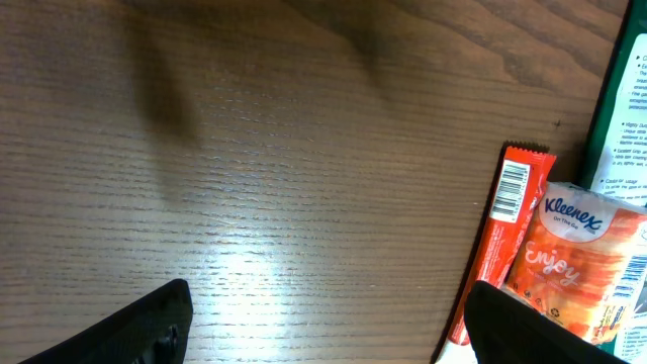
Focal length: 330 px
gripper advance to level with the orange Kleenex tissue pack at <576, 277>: 2.3 inches
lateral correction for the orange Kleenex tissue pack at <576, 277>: right
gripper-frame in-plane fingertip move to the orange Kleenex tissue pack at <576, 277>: right by 5.1 inches, down by 1.8 inches
